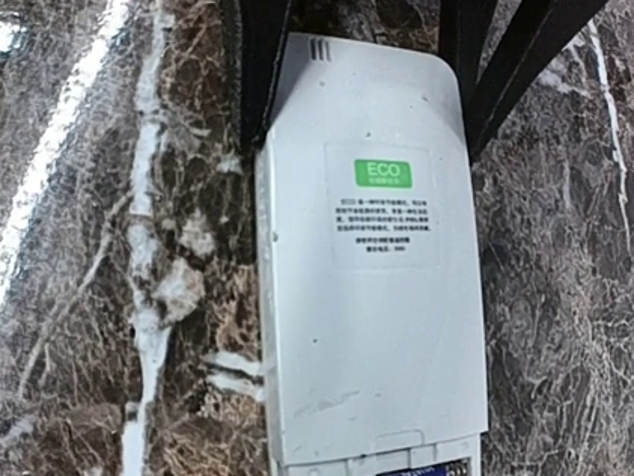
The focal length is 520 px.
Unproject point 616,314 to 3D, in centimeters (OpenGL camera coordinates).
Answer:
(10.8, -2.6, -16.3)

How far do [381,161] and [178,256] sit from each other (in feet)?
0.175

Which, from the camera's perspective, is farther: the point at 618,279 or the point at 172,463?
the point at 618,279

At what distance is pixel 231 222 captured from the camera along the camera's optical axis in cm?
12.6

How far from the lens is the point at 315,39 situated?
0.401 feet

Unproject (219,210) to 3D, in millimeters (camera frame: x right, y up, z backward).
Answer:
(-24, 7, -126)

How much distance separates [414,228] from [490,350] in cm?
4.9

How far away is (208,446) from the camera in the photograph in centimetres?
11.4

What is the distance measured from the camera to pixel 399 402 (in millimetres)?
112

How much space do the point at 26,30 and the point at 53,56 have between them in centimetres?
1.3

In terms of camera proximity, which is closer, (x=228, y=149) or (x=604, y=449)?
(x=228, y=149)

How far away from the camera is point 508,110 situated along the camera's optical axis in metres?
0.126

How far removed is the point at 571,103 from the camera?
6.86 inches

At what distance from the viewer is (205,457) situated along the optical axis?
11.3 centimetres

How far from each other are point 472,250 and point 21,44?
0.131 metres

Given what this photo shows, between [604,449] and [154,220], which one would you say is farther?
[604,449]

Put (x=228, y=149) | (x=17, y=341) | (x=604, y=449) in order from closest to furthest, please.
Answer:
(x=17, y=341) → (x=228, y=149) → (x=604, y=449)

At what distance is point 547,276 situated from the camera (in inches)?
6.09

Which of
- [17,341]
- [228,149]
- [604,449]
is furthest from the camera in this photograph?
[604,449]

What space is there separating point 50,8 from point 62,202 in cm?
5.7

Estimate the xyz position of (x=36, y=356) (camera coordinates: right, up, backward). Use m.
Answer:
(-0.065, -0.026, -0.105)

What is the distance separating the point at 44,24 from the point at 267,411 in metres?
0.116

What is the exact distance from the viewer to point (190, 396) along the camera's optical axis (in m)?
0.115
